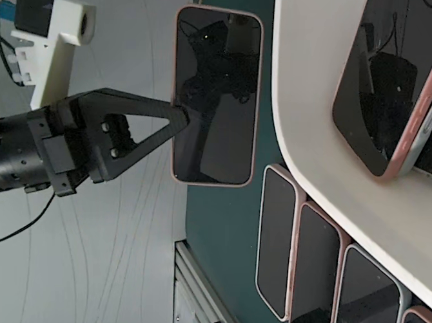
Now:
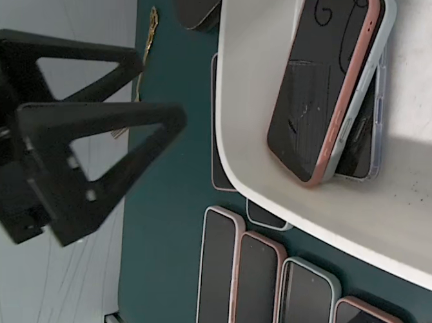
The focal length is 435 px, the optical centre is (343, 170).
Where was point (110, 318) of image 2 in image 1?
[180, 245]
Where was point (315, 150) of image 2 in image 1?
[392, 139]
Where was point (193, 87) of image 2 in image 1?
[253, 23]
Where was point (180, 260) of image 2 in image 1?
[241, 211]
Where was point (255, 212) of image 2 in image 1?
hidden
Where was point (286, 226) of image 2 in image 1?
hidden
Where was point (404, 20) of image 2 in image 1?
out of view
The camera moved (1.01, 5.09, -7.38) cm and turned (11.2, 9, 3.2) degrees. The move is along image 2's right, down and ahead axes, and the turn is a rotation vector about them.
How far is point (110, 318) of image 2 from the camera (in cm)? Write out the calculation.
In image 1: (180, 245)
Lens distortion: small, but non-square pixels can throw off triangulation
Depth by eye ≈ 75.6 cm
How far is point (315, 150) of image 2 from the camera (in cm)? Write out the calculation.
In image 1: (392, 139)
Lens distortion: small
Without the rotation = (392, 139) rotated by (-11.2, -9, -3.2) degrees = (324, 224)
Disparity in y = 224 − 150 = 74 px
Pixels from centre = 224 − 170 = 54 px
Depth = (focal length × move down − pixels from centre × move ahead) ÷ disparity = (435 × 5.09 − 54 × (-7.38)) ÷ 74 = (2214.15 − (-398.52)) ÷ 74 = 2612.67 ÷ 74 = 35.3 cm
